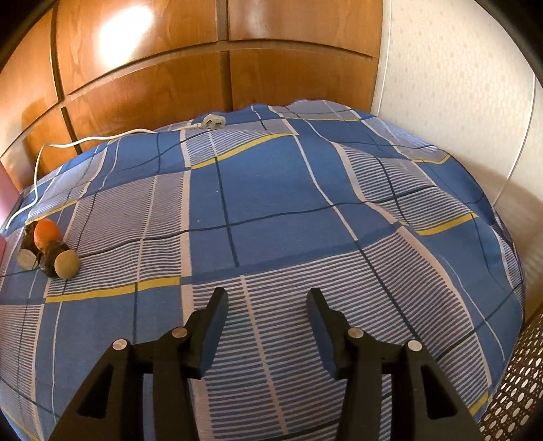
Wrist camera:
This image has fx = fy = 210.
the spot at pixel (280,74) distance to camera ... 353mm
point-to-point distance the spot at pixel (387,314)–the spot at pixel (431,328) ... 34mm
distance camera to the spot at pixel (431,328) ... 91mm
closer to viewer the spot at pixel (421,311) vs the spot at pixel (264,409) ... the spot at pixel (264,409)
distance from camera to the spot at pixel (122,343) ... 62mm
